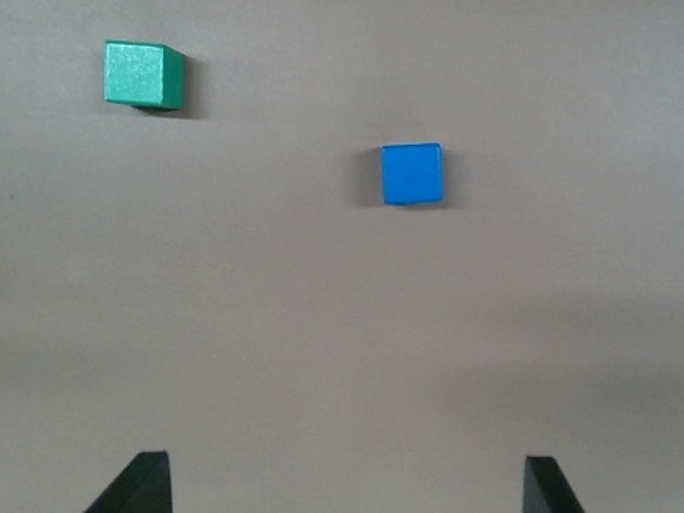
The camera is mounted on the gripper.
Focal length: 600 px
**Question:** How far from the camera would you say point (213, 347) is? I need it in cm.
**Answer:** 59.2

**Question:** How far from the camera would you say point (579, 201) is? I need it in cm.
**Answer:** 54.9

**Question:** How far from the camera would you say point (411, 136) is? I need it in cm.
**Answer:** 54.9

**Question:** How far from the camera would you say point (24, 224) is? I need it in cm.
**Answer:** 58.2

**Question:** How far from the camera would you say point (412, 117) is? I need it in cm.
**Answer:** 54.6

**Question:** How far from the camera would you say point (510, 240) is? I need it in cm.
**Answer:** 55.9

